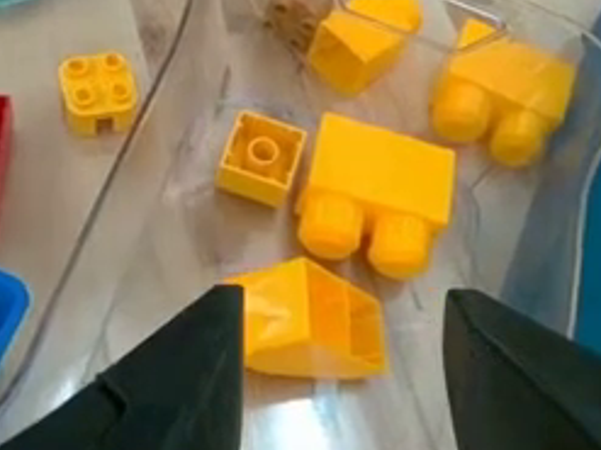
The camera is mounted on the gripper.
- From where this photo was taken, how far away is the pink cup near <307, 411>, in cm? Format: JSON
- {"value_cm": null}
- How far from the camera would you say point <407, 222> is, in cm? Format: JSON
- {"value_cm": 34.2}
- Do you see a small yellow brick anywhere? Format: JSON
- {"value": true}
